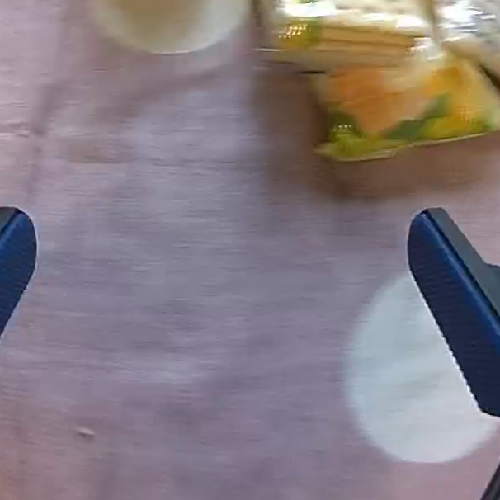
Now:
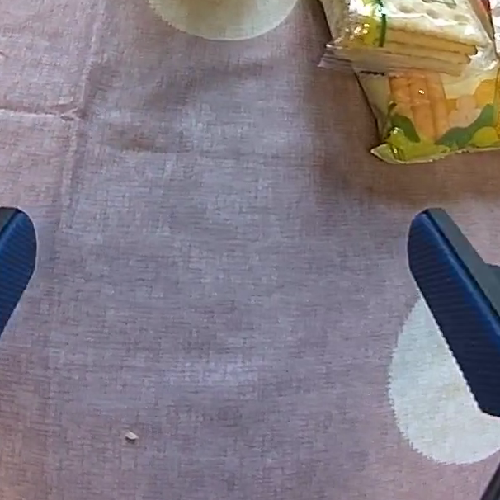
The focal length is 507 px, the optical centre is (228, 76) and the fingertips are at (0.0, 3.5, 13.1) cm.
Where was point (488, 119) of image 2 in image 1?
[441, 109]
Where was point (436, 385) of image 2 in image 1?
[401, 383]
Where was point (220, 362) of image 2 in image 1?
[171, 360]
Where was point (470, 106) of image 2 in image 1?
[419, 98]
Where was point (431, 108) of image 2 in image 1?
[376, 103]
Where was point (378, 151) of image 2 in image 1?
[323, 149]
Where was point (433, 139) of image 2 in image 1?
[381, 134]
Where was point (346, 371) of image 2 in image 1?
[301, 369]
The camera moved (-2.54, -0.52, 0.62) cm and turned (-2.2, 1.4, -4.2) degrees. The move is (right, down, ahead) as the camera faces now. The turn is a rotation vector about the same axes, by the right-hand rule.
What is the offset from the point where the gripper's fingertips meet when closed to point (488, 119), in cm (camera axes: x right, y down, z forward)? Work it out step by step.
Match in image 1: (441, 109)
Lens distortion: too large to triangulate
Depth ~ 18.0 cm
Right of the camera ~ 10.2 cm
Down from the camera ~ 1.7 cm
Offset = (right, down, depth) - fingertips = (10.2, 1.7, 18.0) - (0.0, 3.5, 13.1) = (10.2, -1.8, 4.9) cm
Would the fingertips close on that exact spot? no
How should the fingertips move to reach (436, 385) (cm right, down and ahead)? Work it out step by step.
Match in image 1: (401, 383)
Lens distortion: too large to triangulate
Depth ~ 14.2 cm
Right of the camera ~ 7.3 cm
Down from the camera ~ 10.8 cm
Offset = (right, down, depth) - fingertips = (7.3, 10.8, 14.2) - (0.0, 3.5, 13.1) = (7.3, 7.3, 1.1) cm
Would the fingertips close on that exact spot? no
